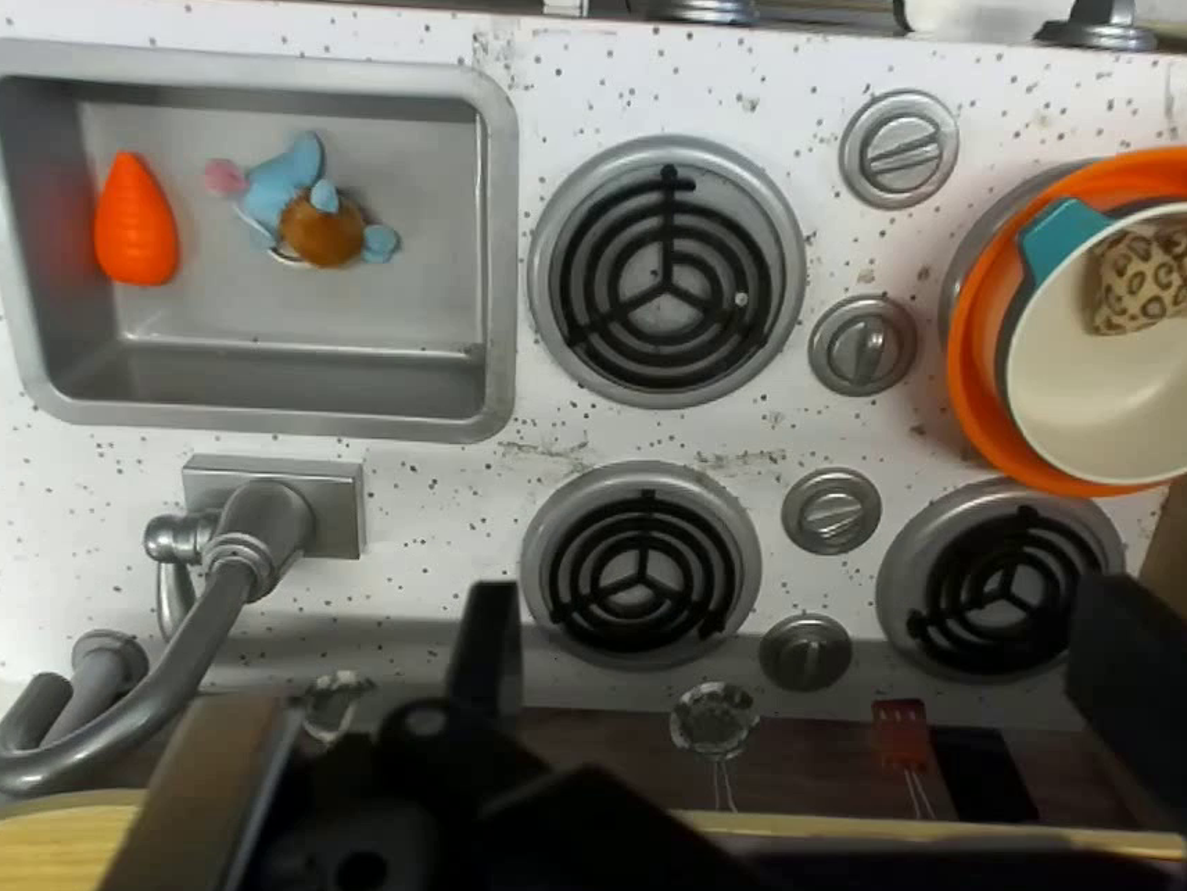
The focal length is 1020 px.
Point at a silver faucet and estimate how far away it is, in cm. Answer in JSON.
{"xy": [253, 553], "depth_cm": 48.9}
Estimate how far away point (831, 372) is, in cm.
51.7
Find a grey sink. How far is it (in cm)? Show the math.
Location: (502, 249)
Endpoints: (225, 429), (244, 55)
Size in the image = sqrt((244 - 225)**2 + (429 - 55)**2) = 374 px
Real size ~ 18.5 cm
Distance from the camera = focal length * real size / size in the image = 1020 * 18.5 / 374 = 50.5 cm
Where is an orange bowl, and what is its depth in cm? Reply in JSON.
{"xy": [982, 386], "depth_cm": 46.4}
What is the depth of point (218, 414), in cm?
53.5
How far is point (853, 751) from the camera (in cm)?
60.0
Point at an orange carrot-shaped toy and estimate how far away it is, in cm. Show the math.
Location: (136, 226)
Endpoints: (135, 154), (135, 285)
Size in the image = 285 - 154 = 131 px
Real size ~ 6.8 cm
Distance from the camera = focal length * real size / size in the image = 1020 * 6.8 / 131 = 52.9 cm
